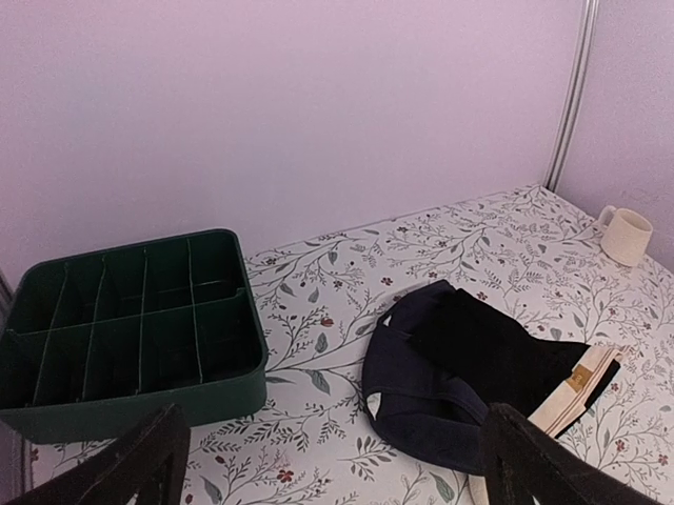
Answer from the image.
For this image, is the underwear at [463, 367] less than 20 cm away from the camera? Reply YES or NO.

NO

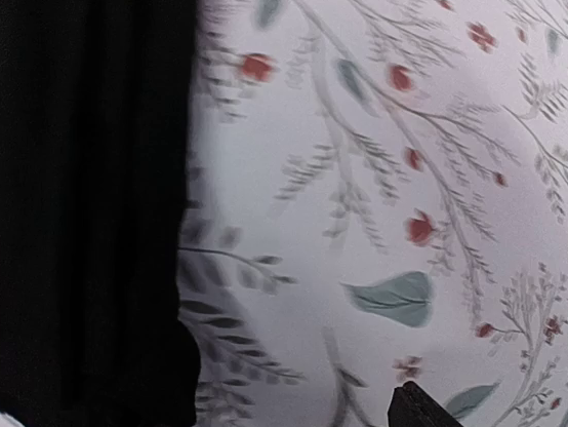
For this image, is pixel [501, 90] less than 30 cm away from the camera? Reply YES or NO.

YES

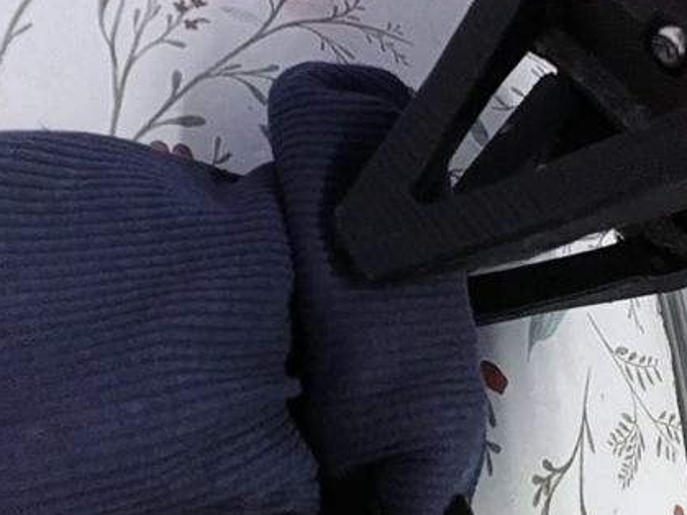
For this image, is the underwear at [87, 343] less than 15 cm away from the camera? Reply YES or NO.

YES

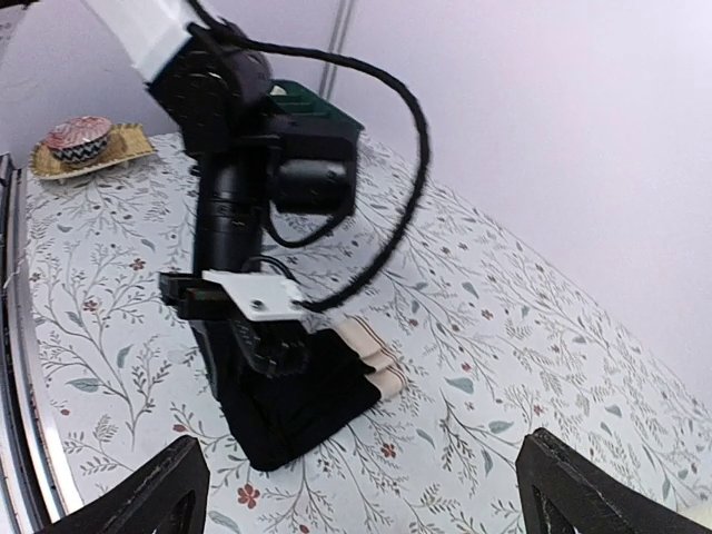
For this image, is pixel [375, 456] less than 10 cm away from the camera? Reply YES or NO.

NO

